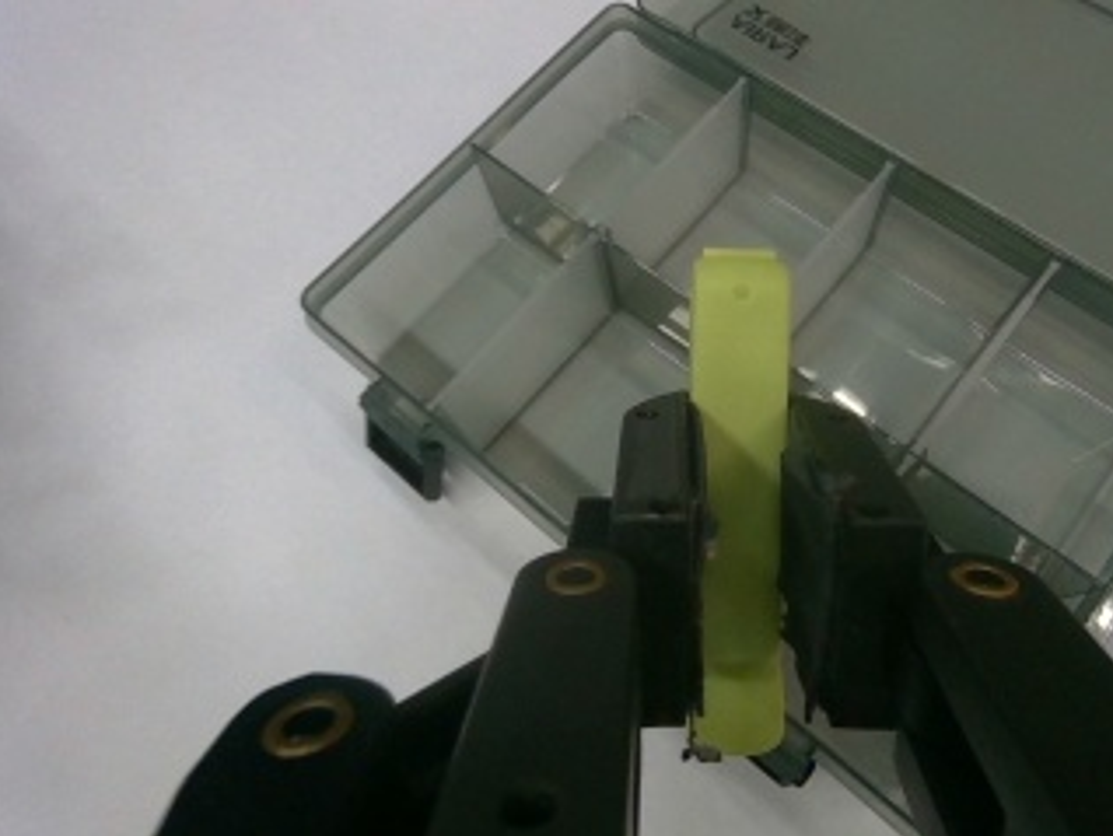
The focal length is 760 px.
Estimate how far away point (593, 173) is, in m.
0.25
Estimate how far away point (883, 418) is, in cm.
21.6
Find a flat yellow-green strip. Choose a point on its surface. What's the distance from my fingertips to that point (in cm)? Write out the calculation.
Where the fingertips would meet: at (719, 477), depth ≈ 11.2 cm
Flat yellow-green strip: at (743, 456), depth ≈ 9.1 cm
Ahead = object depth - fingertip depth = 9.1 - 11.2 = -2.1 cm
Right of the fingertips ≈ 0.1 cm
Down from the fingertips ≈ -0.4 cm
Distance = sqrt(ahead^2 + right^2 + down^2) = sqrt((-2.1)^2 + 0.1^2 + (-0.4)^2) = 2.1 cm
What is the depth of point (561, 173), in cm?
24.7
